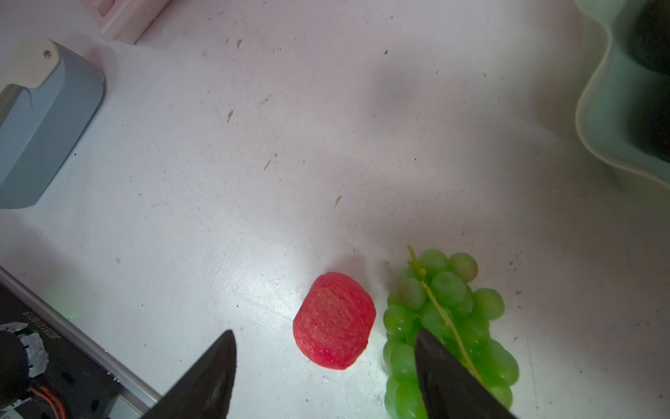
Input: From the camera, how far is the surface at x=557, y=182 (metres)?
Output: 0.172
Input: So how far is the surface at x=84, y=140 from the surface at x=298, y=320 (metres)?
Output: 0.272
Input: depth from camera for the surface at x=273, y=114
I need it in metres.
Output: 0.208
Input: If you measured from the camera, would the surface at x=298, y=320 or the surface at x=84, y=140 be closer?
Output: surface at x=298, y=320
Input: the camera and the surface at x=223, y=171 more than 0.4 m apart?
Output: No
